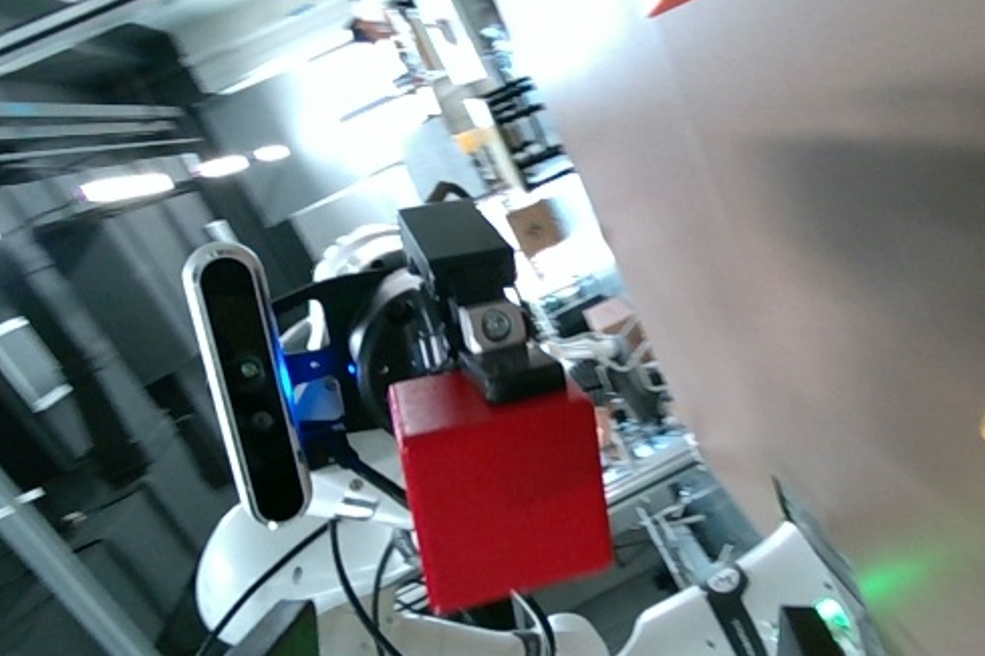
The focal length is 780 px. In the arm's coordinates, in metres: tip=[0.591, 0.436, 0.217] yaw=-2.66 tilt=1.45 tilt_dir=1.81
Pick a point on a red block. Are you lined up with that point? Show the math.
Red block: at (502, 477)
Going straight down, the gripper lands: right of the image
Error right in the image: about -0.035 m
Error up in the image: about -0.076 m
Image right, in the arm's axes = (cos(yaw), sin(yaw)) = (cos(-2.66), sin(-2.66)) = (-0.886, -0.463)
Image up, in the arm's axes = (-sin(yaw), cos(yaw)) = (0.463, -0.886)
Move = error right * image right + error up * image up = -0.035 * (-0.886, -0.463) + (-0.076) * (0.463, -0.886) = (-0.004, 0.084) m
Target = tip + move = (0.591, 0.436) + (-0.004, 0.084) = (0.587, 0.520) m
Length of the move = sqrt((-0.004)^2 + 0.084^2) = 0.084 m
Lined up (within 0.02 m)? 0.084 >= 0.02, so no
